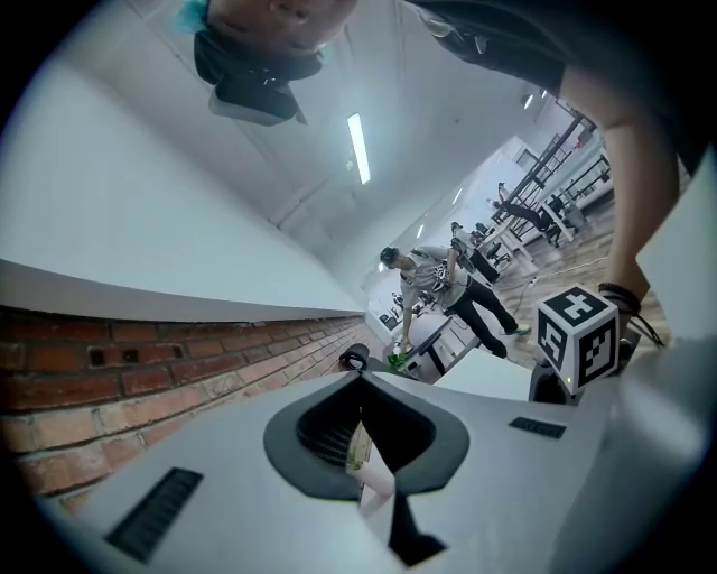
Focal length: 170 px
the spot at (258, 207) range from camera:
5.6 feet.
camera range to the spot at (277, 172):
5.1 feet.
the spot at (328, 302) compared to the spot at (319, 339), nearer:
The spot at (319, 339).
